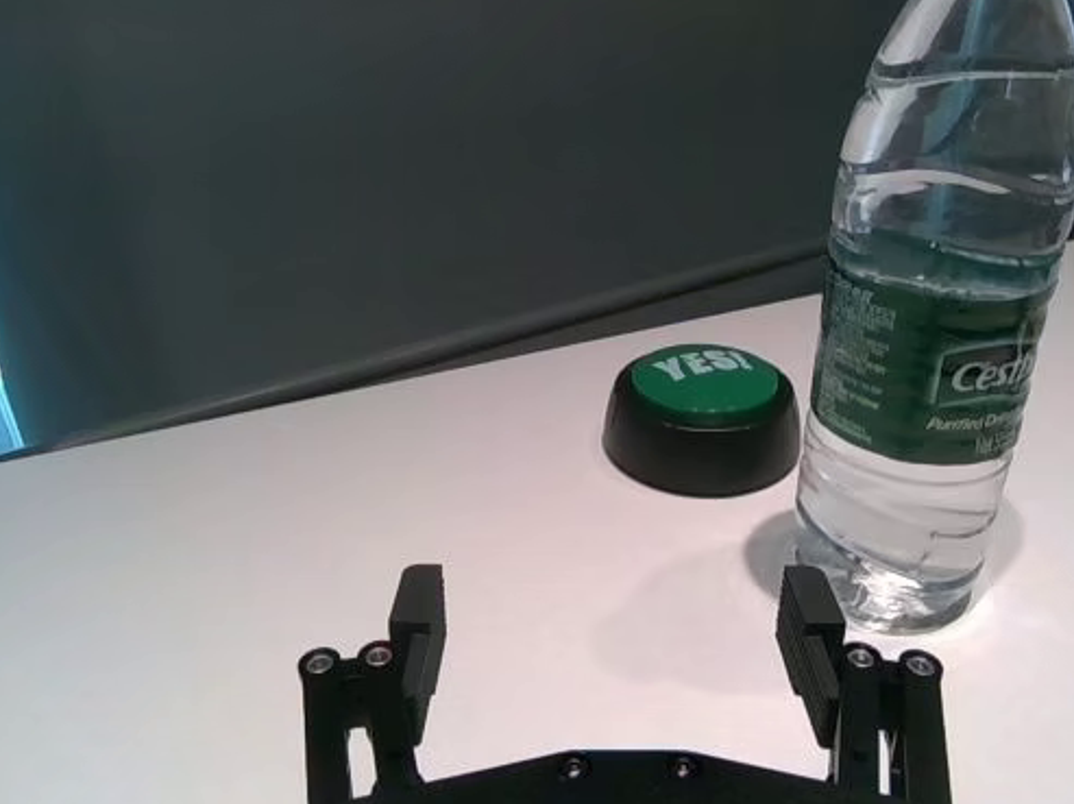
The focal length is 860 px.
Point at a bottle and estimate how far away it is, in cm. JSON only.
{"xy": [959, 164], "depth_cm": 20.6}
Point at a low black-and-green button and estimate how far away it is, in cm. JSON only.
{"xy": [702, 415], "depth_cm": 33.6}
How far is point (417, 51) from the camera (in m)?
0.701
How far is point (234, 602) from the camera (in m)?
0.300
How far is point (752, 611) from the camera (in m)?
0.289
